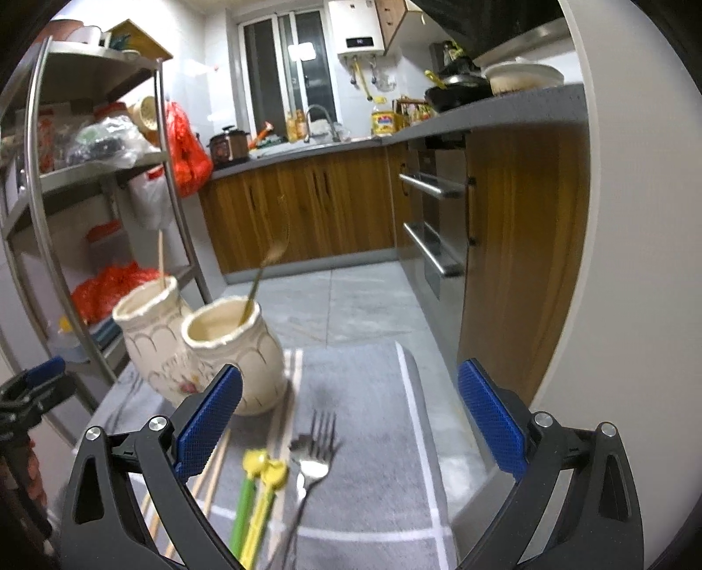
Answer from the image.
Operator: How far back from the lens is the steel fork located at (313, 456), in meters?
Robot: 0.195 m
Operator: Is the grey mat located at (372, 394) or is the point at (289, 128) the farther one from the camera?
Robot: The point at (289, 128)
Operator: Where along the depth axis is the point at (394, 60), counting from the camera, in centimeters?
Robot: 149.9 cm
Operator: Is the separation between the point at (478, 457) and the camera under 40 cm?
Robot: Nope
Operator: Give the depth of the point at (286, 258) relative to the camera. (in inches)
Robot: 67.9 in
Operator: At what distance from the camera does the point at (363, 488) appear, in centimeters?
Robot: 16.6 cm
